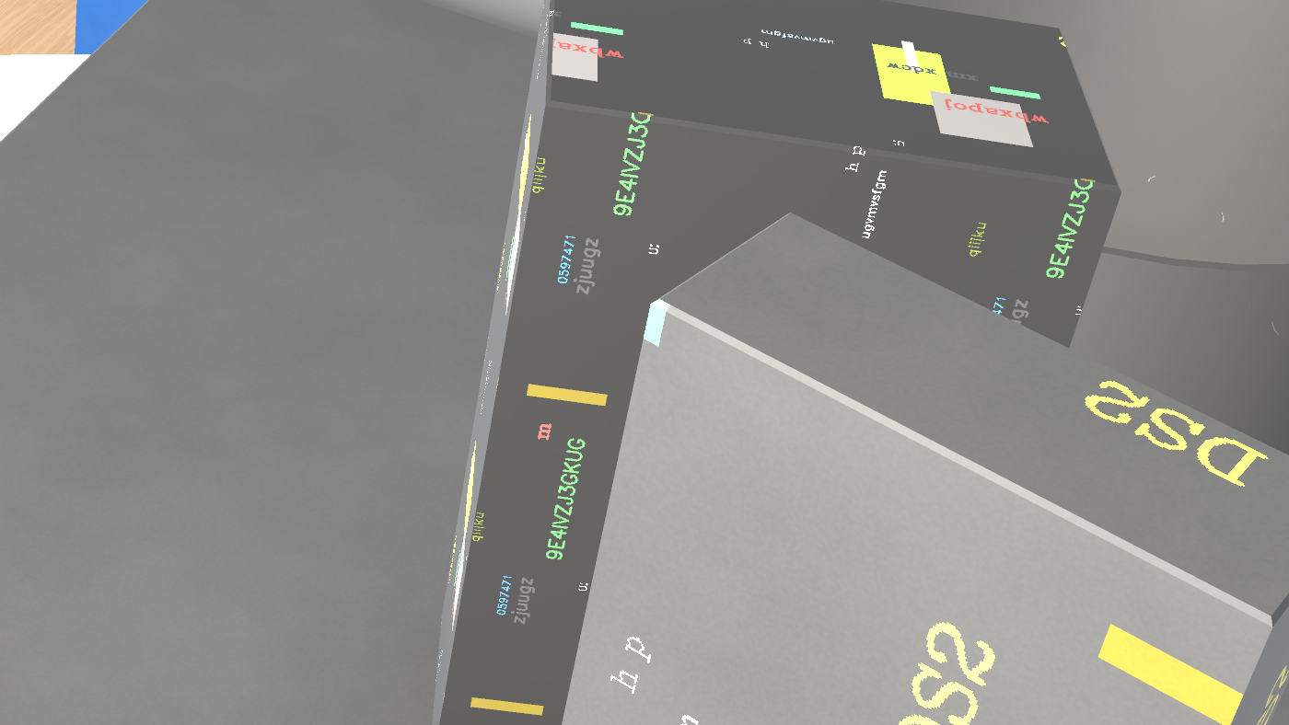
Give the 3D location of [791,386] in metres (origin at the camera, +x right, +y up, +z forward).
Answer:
(0.020, -0.003, 0.310)

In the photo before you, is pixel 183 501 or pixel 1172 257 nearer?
pixel 183 501

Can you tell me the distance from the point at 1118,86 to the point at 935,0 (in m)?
0.062

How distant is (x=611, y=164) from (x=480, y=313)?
0.258 m

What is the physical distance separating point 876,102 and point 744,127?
0.101ft

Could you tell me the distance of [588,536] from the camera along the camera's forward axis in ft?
1.470

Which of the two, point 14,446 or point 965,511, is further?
point 14,446

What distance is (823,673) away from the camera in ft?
1.071

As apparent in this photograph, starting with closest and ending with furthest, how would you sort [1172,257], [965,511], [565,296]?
[965,511], [565,296], [1172,257]

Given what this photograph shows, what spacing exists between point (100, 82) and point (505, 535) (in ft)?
1.108

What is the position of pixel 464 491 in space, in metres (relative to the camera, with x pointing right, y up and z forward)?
(-0.040, -0.029, 0.511)

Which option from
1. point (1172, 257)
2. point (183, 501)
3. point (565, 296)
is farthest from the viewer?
point (1172, 257)

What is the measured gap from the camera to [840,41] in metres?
0.435

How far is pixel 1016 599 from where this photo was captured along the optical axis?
302mm

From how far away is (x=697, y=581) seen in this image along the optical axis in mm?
333

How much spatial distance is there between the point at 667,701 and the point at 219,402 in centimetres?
28.0

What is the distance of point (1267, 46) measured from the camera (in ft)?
2.175

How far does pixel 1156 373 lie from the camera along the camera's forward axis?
0.528 m

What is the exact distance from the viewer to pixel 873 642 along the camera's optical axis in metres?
0.319

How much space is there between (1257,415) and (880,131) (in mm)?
180

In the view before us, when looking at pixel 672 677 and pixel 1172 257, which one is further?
pixel 1172 257

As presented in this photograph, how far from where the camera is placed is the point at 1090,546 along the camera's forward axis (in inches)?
11.50

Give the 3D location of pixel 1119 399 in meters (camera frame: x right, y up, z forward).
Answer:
(0.066, -0.005, 0.317)
